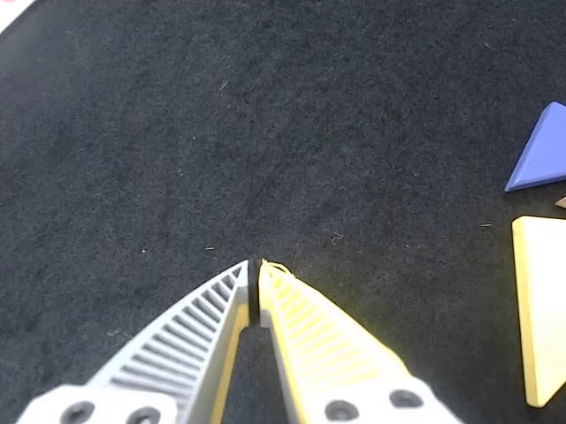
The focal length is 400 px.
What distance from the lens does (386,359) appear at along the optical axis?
0.09 metres

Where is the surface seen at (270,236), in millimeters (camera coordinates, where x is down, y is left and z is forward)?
(12, 1, 160)

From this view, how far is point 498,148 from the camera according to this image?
171 mm

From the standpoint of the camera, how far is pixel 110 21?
0.640ft

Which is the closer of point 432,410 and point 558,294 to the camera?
point 432,410

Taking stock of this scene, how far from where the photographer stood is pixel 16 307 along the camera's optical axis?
0.498 feet

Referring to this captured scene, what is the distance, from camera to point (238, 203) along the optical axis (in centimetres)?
16.4

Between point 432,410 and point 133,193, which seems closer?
point 432,410

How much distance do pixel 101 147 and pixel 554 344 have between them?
0.19 meters

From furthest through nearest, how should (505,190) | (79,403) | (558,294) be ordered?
(505,190) > (558,294) > (79,403)

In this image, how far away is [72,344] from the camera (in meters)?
0.15

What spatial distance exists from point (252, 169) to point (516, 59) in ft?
0.44

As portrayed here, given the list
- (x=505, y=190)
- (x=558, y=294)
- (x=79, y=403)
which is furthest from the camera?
(x=505, y=190)

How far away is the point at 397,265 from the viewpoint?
155 millimetres

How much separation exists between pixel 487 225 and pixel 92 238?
157 mm

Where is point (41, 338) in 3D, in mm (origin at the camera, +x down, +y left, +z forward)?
(48, 85, 148)

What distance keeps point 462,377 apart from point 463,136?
97 mm

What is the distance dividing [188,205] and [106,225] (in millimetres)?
33

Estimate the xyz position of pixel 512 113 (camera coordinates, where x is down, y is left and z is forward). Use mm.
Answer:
(-41, -105, 177)

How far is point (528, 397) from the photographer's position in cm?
13.7

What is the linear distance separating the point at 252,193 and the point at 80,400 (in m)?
0.10

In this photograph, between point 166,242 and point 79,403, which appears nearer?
point 79,403

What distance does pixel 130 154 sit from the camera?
0.564 feet
